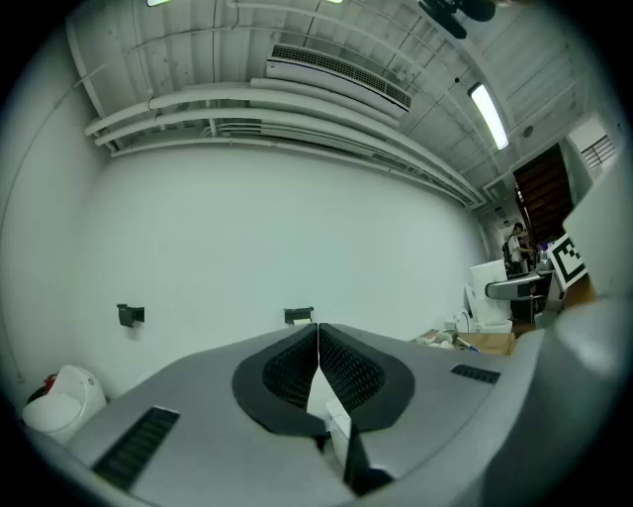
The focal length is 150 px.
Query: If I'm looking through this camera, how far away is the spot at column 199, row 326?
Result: 0.75m
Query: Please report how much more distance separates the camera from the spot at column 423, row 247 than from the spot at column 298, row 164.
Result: 0.26m
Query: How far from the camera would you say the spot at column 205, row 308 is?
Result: 0.79m
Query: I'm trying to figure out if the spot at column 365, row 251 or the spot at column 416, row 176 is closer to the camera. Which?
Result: the spot at column 365, row 251
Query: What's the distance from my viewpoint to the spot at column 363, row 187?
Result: 1.49m
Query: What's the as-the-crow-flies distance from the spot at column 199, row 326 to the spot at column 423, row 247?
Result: 2.25m
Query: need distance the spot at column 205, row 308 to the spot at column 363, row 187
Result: 1.75m
